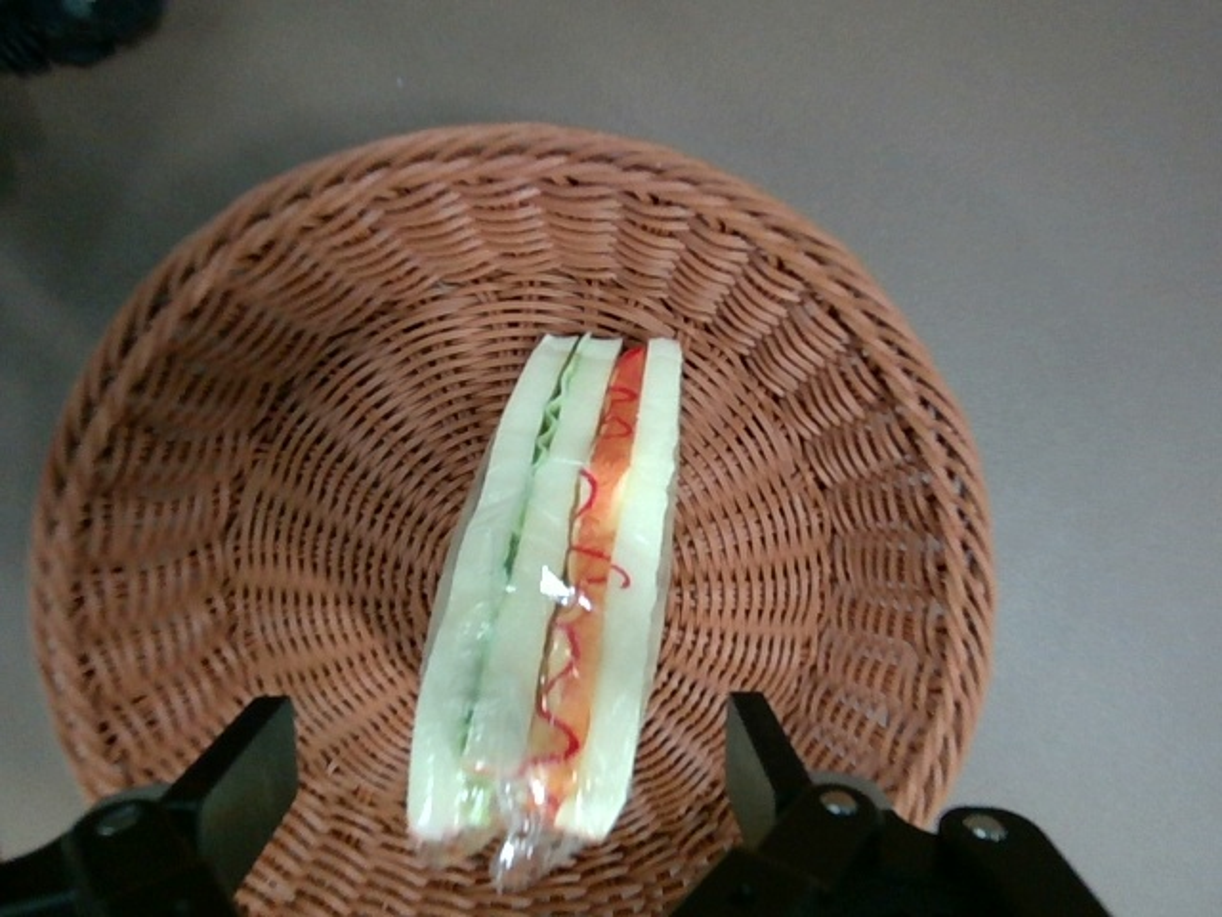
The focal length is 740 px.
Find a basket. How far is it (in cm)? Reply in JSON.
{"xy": [277, 425], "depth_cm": 25.5}
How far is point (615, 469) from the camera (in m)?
0.202
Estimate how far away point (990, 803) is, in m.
0.298
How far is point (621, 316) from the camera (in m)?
0.251
